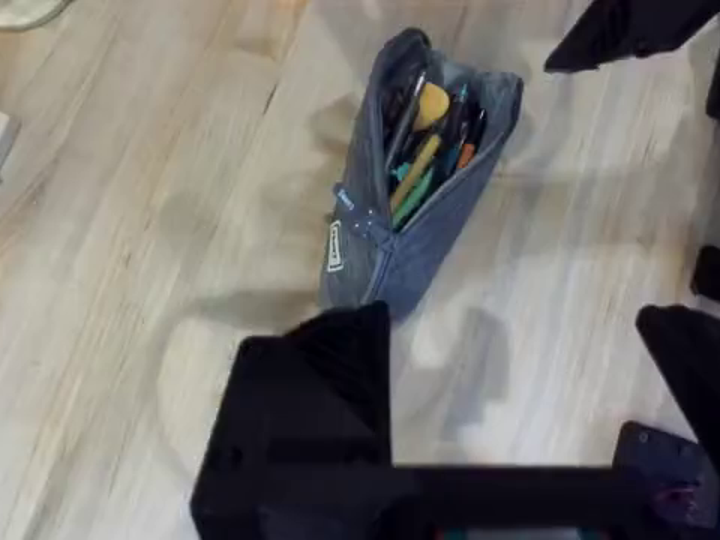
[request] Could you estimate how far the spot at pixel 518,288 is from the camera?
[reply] 467 millimetres, roughly.
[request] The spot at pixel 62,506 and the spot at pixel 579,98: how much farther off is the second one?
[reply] I'd say 77 millimetres.
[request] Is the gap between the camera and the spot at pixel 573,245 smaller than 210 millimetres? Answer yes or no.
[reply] no
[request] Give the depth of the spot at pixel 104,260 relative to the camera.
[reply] Somewhere near 444 millimetres.
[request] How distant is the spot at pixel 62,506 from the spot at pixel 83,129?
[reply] Looks like 292 millimetres.
